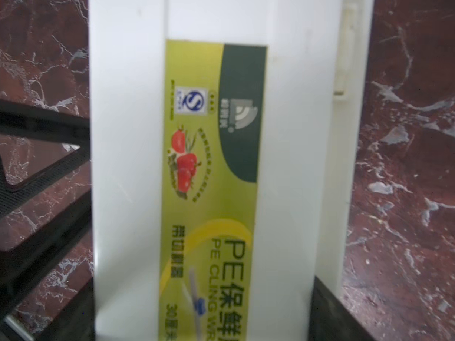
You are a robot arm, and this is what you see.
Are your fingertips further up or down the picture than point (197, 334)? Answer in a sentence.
In the picture, the fingertips appear further up.

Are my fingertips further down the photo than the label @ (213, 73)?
Yes.

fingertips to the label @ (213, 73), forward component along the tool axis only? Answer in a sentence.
The label is 0.006 meters ahead.

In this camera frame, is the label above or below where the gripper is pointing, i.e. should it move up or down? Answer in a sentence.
Shift up, then it points at the label.

